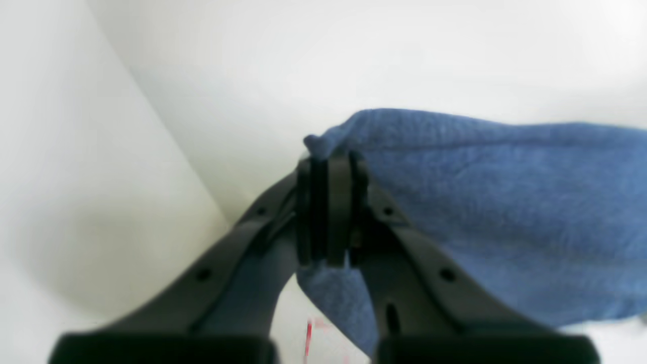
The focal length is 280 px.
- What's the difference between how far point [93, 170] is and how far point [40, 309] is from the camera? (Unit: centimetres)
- approximately 7 cm
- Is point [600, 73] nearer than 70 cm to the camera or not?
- yes
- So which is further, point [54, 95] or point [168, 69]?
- point [168, 69]
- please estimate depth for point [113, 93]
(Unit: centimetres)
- approximately 44 cm
